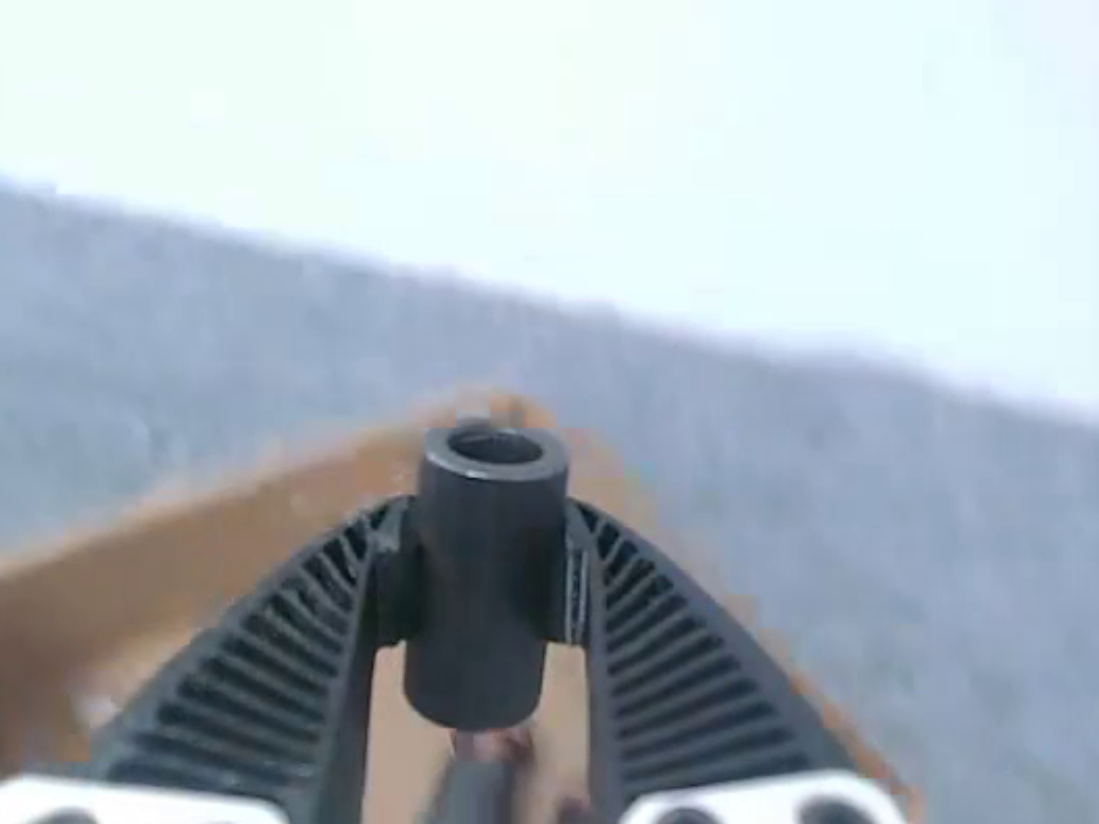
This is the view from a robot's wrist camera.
What would you say the width of the black sleeve is? Use millimetres. Reply in plain English.
Answer:
The physical width of the black sleeve comes out to 17 millimetres.
How much is the distance from the cardboard box at (107,610) to the black sleeve at (480,580)? Use millimetres. Reply in plain English.
Answer:
Between the cardboard box and the black sleeve, the distance is 144 millimetres.
What's the end-to-end length of the black sleeve? Use millimetres. Reply in plain English.
Answer:
At full length, the black sleeve measures close to 39 millimetres.
